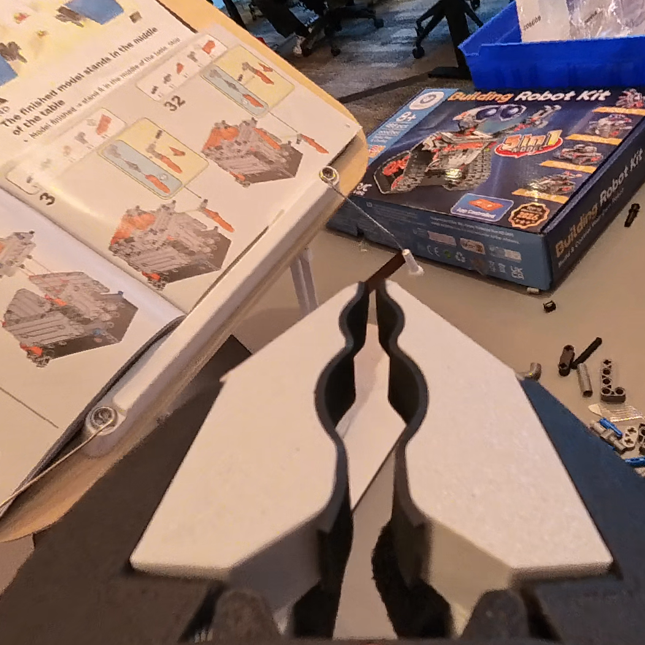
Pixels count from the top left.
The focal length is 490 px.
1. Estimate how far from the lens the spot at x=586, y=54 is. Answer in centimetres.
The depth is 46.9 centimetres.
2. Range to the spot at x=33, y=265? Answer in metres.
It's 0.249 metres away.
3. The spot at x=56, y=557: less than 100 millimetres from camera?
yes
